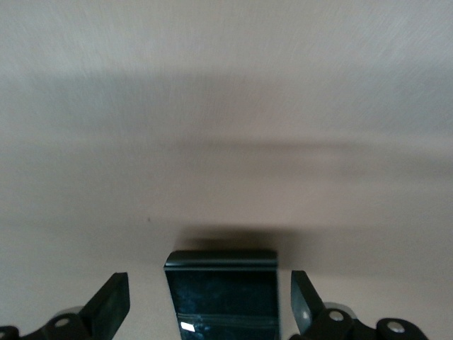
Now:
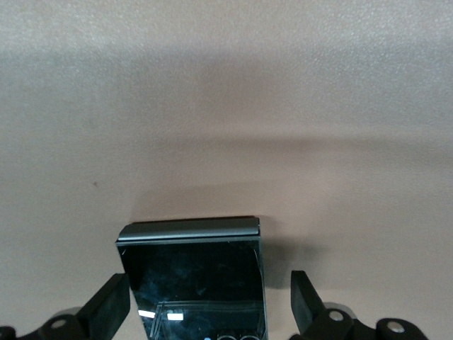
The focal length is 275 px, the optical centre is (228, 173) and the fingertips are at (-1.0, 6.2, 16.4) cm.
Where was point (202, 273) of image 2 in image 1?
[230, 294]
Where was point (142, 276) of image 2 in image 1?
[182, 295]
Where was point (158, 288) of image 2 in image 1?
[194, 305]
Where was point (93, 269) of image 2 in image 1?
[141, 284]
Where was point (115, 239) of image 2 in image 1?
[163, 265]
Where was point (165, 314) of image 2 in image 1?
[198, 326]
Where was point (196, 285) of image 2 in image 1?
[225, 303]
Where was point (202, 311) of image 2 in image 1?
[228, 325]
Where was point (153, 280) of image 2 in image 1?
[191, 298]
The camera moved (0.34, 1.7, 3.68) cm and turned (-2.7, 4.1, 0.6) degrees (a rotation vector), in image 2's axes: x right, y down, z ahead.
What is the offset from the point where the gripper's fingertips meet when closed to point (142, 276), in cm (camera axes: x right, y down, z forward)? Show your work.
Match in image 1: (182, 295)
Lens distortion: small
Without the rotation = (182, 295) rotated by (2.7, -4.1, -0.6) degrees = (164, 282)
Parallax in x = 164 - 142 = 22 px
Pixels from centre = 164 - 228 = -64 px
Depth = (focal length * move right - pixels from centre * move ahead) / parallax = (275 * 0.34 - (-64) * 3.68) / 22 = (93.5 - (-235.52)) / 22 = 329.02 / 22 = 15.0 cm
Right of the camera = (x - centre x) * depth / focal length = (142 - 228) * 15.0 / 275 = -4.7 cm
Down from the camera = (y - centre y) * depth / focal length = (276 - 173) * 15.0 / 275 = 5.6 cm
From the fingertips = (right, down, depth) - fingertips = (-4.7, 5.6, 15.0) - (-1.0, 6.2, 16.4) = (-3.7, -0.6, -1.4) cm
Would closing now pinch that exact spot? maybe
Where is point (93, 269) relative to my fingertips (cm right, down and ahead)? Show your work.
Match in image 1: (141, 284)
Lens distortion: small
Without the rotation = (141, 284) rotated by (2.7, -4.1, -0.6) degrees = (122, 273)
Parallax in x = 122 - 93 = 29 px
Pixels from centre = 122 - 228 = -106 px
Depth = (focal length * move right - pixels from centre * move ahead) / parallax = (275 * 0.34 - (-106) * 3.68) / 29 = (93.5 - (-390.08)) / 29 = 483.58 / 29 = 16.7 cm
Right of the camera = (x - centre x) * depth / focal length = (93 - 228) * 16.7 / 275 = -8.2 cm
Down from the camera = (y - centre y) * depth / focal length = (269 - 173) * 16.7 / 275 = 5.8 cm
From the fingertips = (right, down, depth) - fingertips = (-8.2, 5.8, 16.7) - (-1.0, 6.2, 16.4) = (-7.2, -0.4, 0.3) cm
Would closing now pinch that exact spot? no
